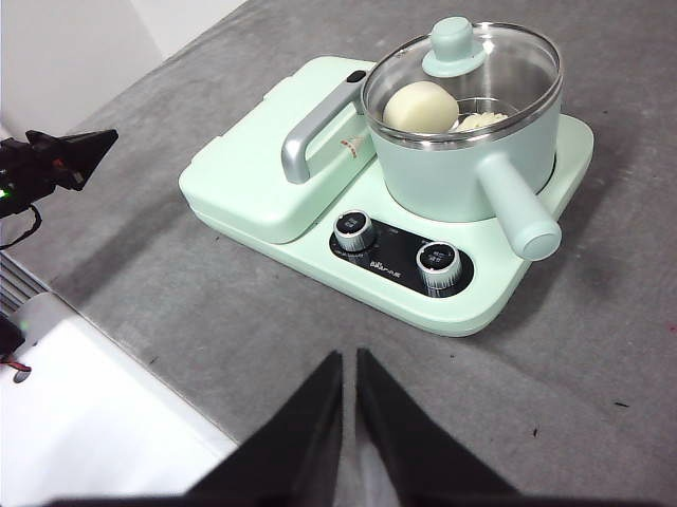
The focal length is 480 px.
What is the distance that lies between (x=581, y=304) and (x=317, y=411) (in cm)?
35.8

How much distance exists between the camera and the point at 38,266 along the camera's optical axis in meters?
0.617

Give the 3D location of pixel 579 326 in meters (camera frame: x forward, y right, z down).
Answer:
(0.378, 0.183, 0.059)

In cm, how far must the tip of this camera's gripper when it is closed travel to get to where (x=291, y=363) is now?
31.3

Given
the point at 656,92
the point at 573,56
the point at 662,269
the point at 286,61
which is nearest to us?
the point at 662,269

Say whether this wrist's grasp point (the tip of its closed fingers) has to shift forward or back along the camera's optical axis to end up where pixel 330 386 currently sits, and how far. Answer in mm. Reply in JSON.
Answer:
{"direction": "back", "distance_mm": 23}

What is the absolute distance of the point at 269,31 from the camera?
2.976 ft

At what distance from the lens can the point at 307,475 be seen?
7.4cm

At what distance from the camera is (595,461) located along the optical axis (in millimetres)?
315

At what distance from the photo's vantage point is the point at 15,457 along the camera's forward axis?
1.423 ft

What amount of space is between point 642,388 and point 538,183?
171 mm

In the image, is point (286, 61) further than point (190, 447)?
Yes

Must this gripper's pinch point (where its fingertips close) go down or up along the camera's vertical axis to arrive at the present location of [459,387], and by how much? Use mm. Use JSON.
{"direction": "down", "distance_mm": 75}

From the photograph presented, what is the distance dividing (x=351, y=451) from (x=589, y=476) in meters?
0.162

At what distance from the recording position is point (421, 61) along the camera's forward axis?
41.7cm

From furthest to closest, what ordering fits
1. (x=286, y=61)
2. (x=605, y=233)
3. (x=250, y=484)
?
1. (x=286, y=61)
2. (x=605, y=233)
3. (x=250, y=484)

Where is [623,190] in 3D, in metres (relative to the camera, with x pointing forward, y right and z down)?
(0.451, 0.260, -0.058)

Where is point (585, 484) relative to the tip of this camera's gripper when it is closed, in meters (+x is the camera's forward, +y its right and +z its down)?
(0.185, 0.153, 0.120)

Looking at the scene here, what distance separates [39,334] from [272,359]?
29.1 cm

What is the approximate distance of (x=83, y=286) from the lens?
1.859 ft

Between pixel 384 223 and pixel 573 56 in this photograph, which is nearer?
pixel 384 223

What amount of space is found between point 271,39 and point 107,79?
0.599m

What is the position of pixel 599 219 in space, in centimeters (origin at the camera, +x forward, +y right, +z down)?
(43.8, 23.0, -3.0)

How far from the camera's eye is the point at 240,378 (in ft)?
1.404

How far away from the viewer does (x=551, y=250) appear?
1.014 feet

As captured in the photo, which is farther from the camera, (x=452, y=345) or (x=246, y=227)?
(x=246, y=227)

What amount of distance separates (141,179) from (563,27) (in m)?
0.625
